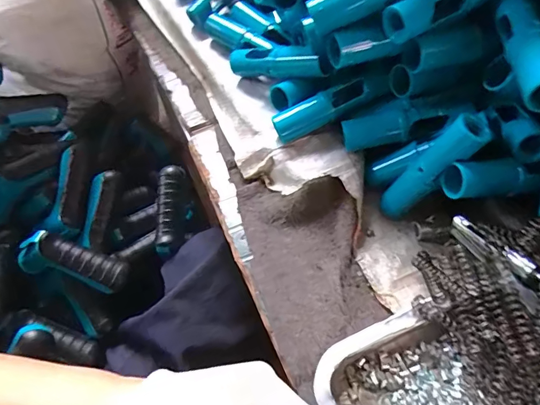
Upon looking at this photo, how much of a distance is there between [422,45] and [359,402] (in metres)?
0.28

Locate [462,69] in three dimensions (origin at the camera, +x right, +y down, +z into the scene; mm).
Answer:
(168, -116, 363)

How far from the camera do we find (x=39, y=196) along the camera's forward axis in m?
0.54

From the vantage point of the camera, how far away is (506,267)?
33.8cm

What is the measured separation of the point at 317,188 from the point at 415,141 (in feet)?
0.33

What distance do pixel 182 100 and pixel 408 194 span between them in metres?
0.31

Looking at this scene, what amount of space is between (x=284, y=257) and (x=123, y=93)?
1.551ft

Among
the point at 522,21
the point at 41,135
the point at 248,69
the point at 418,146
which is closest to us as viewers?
the point at 522,21

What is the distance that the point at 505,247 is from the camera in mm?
341

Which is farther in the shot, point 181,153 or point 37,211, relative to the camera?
point 181,153

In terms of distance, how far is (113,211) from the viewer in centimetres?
54.8

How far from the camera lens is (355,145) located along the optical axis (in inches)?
16.04

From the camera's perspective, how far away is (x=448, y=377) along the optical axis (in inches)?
12.54

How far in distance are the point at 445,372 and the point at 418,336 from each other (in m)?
0.03

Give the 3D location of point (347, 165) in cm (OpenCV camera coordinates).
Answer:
(7.6, -3.6, 40.6)

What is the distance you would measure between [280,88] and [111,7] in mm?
348

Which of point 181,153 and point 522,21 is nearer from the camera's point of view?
point 522,21

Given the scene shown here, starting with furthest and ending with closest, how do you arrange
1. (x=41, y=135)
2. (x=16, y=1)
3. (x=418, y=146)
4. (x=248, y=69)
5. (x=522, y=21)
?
(x=41, y=135)
(x=16, y=1)
(x=248, y=69)
(x=418, y=146)
(x=522, y=21)

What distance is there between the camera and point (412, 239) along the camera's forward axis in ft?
1.30

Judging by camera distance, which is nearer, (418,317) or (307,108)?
(418,317)

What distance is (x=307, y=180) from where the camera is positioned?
1.321 feet

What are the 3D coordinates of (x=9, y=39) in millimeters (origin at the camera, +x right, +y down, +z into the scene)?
(-353, -221, 572)

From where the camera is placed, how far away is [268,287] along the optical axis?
1.249 feet
